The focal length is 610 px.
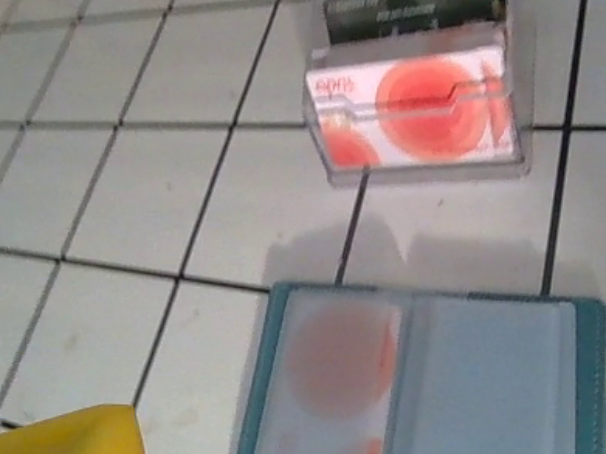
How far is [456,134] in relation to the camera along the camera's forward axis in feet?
0.919

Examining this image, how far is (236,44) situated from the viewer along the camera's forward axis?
416mm

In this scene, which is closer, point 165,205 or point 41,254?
point 165,205

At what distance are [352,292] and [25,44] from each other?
0.405 m

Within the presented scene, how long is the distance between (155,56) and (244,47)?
7.8cm

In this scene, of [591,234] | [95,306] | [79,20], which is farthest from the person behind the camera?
[79,20]

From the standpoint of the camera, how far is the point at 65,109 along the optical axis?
18.59 inches

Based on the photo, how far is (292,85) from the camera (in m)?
0.376

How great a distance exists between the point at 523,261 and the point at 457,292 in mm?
32

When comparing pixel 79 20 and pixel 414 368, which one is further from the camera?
pixel 79 20

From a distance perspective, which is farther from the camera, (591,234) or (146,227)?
(146,227)

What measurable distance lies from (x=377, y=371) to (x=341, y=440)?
3.3 cm

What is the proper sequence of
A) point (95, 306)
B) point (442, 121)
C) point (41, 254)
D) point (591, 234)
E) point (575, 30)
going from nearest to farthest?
point (591, 234) < point (442, 121) < point (575, 30) < point (95, 306) < point (41, 254)

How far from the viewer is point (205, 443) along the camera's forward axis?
30.5cm

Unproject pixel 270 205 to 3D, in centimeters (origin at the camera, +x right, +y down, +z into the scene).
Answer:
(-1.8, -1.2, 34.6)

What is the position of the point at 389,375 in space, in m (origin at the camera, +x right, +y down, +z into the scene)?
(0.038, 0.065, 0.268)

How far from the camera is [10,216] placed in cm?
44.9

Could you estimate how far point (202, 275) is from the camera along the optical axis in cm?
34.8

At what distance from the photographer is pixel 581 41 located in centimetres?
29.8

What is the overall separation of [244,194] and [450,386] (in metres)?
0.165

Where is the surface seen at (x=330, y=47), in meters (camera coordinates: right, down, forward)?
(0.014, -0.089, 0.301)

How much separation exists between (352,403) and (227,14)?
29.0cm

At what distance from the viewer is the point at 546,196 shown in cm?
27.5
